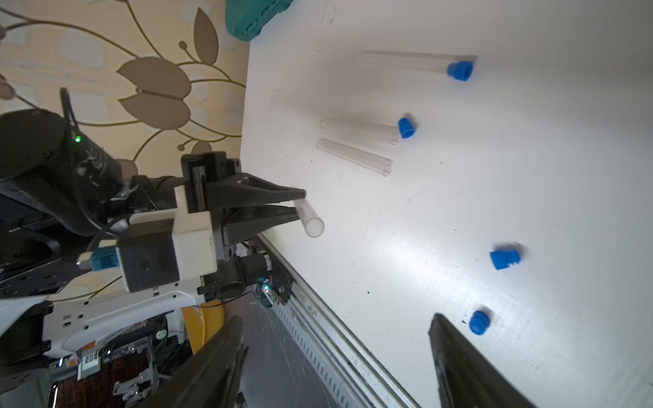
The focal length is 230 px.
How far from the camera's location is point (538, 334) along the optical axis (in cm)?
19.9

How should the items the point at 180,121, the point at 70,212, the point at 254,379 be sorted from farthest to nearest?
the point at 254,379 > the point at 180,121 > the point at 70,212

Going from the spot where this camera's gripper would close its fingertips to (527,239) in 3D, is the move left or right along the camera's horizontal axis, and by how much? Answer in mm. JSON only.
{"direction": "right", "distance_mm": 172}

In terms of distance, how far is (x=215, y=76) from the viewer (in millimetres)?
603

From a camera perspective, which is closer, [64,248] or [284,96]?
[64,248]

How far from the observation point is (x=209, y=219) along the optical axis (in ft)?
0.50

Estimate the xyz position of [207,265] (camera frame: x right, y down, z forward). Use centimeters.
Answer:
(-8.0, 4.0, 14.7)

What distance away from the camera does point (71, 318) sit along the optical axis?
345 millimetres

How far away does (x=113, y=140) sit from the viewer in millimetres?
525

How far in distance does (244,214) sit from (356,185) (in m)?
0.17

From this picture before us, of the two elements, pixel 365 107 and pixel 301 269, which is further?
pixel 301 269

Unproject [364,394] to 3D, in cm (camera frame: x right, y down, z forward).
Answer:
(5.0, 27.6, 34.6)

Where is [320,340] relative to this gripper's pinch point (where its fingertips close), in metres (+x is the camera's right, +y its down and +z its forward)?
(-0.020, 0.189, 0.322)

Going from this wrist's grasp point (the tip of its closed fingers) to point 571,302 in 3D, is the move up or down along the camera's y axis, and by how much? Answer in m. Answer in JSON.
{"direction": "down", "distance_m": 0.027}

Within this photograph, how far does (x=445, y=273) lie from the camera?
0.831 feet

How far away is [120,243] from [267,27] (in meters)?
0.52

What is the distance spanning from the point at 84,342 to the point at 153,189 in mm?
323

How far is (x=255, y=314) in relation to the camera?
0.61m

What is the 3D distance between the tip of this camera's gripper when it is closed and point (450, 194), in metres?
0.20

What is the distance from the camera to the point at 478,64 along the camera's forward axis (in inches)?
8.70

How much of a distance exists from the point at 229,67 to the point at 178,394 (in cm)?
71.2

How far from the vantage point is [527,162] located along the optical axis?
19.9cm

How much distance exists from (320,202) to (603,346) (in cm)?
33.4

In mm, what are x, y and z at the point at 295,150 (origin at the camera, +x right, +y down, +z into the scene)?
(-71, -90, 444)

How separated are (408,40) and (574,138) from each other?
0.19 m

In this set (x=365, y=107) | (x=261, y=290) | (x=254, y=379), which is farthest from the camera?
(x=254, y=379)

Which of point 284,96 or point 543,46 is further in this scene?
point 284,96
